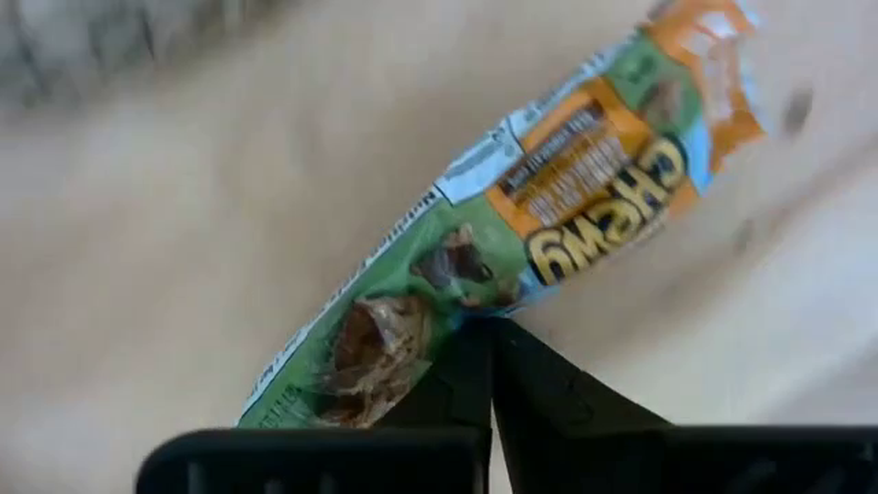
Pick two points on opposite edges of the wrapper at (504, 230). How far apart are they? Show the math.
Physical size ≈ 3.2 cm
Opposite edges: (454, 160), (547, 291)
Apparent size = √((547 − 454)² + (291 − 160)²) = 161 px
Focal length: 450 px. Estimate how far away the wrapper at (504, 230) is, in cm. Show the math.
Depth = focal length × physical size ÷ apparent size = 450 × 3.2 ÷ 161 = 8.9 cm
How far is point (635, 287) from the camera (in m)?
0.106
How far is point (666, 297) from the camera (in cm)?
10.6
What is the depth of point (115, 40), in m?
0.084
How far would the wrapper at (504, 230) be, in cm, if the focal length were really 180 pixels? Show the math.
Depth = focal length × physical size ÷ apparent size = 180 × 3.2 ÷ 161 = 3.6 cm
